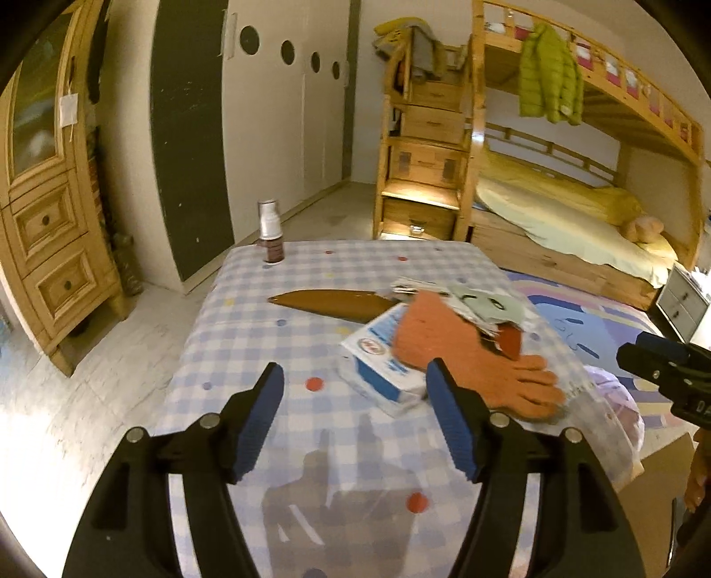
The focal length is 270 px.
1. Which one's further back, pixel x=330, y=91 or pixel x=168, y=278?
pixel x=330, y=91
2. is pixel x=284, y=400 closer than 51 centimetres to the camera
Reply YES or NO.
YES
3. Which one is less deep in the scene, pixel x=261, y=501 or pixel x=450, y=255?
pixel x=261, y=501
4. How far does the camera sit from pixel x=164, y=249 (centimeters)? No need to be exact. Don't use digits.
eighty-nine centimetres
5. How far would I have to move to get from pixel x=284, y=400 to pixel x=330, y=91 in a straight line (centimeters)? No need to be exact. Don't use digits.
two hundred twenty-seven centimetres
6. Depth to pixel x=478, y=187, please. Measure in centimeters. No need to be exact. Don't use digits.
one hundred fourteen centimetres
7. If you measured straight from pixel x=450, y=255 to pixel x=478, y=187 with a ruler, what would you get (centimeters)? No need to be exact. Don't use digits.
ninety-five centimetres
8. How far are pixel x=164, y=249 and pixel x=168, y=278 from each other (centimeters)? No need to be exact. Don't use digits.
fifteen centimetres
